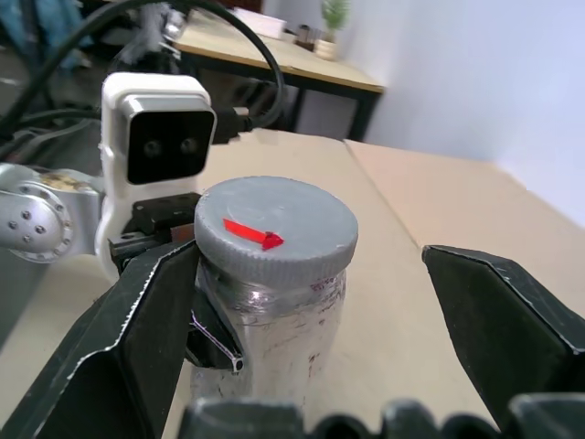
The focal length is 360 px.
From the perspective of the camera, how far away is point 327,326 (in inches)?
4.72

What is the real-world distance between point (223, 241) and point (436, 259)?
0.06m

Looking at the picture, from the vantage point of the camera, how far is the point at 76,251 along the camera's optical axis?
0.812 feet

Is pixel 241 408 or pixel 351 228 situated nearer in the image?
pixel 241 408

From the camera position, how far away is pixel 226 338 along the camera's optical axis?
0.11 metres

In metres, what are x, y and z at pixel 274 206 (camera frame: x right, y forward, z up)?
(-0.004, 0.114, 0.003)

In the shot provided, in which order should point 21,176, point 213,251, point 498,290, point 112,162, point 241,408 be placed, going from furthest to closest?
point 21,176, point 112,162, point 213,251, point 498,290, point 241,408

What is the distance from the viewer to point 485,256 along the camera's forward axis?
0.08 metres

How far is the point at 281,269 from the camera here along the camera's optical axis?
0.09 meters

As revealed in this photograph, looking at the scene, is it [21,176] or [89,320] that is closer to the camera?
[89,320]

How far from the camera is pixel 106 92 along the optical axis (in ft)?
0.48

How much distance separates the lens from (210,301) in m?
0.11

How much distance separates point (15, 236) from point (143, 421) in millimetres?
228

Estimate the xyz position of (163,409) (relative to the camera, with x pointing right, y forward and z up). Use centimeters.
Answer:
(-2.5, 7.1, -3.8)

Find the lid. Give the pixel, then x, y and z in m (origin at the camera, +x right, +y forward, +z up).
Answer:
[275, 229], at (-0.003, 0.103, -0.003)

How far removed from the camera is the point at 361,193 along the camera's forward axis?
0.56m

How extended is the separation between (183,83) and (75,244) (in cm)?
15.1

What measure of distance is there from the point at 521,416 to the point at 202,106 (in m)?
0.15
